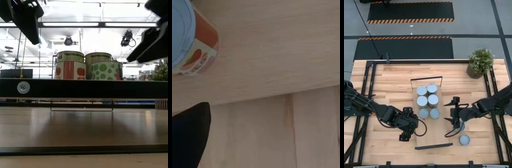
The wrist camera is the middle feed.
(1) what depth is the shelf board seen at 311,30 at
A: 4.7 inches
B: 7.6 inches
Solution: B
(2) Not the pixel distance, the real one: how far is the shelf board seen at 311,30 from the surface at 321,26, in inches?
Solution: 0.4 inches
(3) Is the distance from the camera to the surface at 316,106 smaller than the distance from the camera to the surface at 258,45?
A: Yes
B: No
Solution: B
(4) Give the depth of the surface at 300,140 relative to the camera.
A: 16.8 inches
B: 31.4 inches
C: 9.0 inches
Solution: C
(5) How far is the surface at 251,16 from where the picture was taken?
A: 5.5 inches
B: 7.8 inches
C: 15.9 inches
D: 11.2 inches
Solution: B
(6) What depth does the camera see the surface at 246,14 at?
A: 7.8 inches
B: 12.3 inches
Solution: A
(7) So how far is the surface at 300,140 from the surface at 258,45?
A: 1.3 inches
B: 2.3 inches
C: 8.1 inches
D: 4.4 inches
Solution: D
